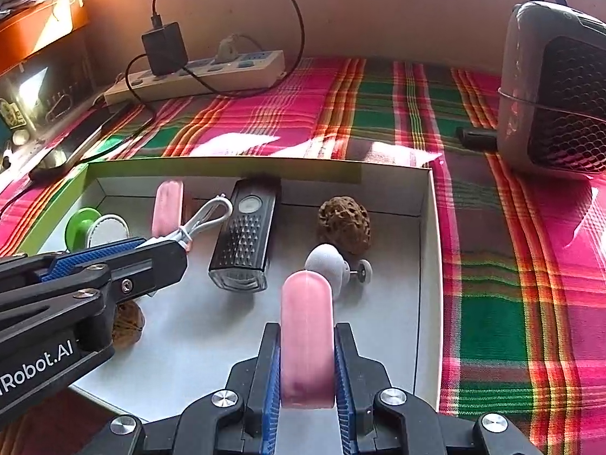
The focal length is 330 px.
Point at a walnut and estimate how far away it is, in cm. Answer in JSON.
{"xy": [343, 220], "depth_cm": 15.5}
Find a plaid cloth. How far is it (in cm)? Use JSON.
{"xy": [577, 330], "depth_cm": 12.9}
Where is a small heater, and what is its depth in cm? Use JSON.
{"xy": [565, 90], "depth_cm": 14.6}
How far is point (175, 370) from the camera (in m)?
0.141
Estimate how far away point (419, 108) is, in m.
0.287
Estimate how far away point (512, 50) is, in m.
0.160
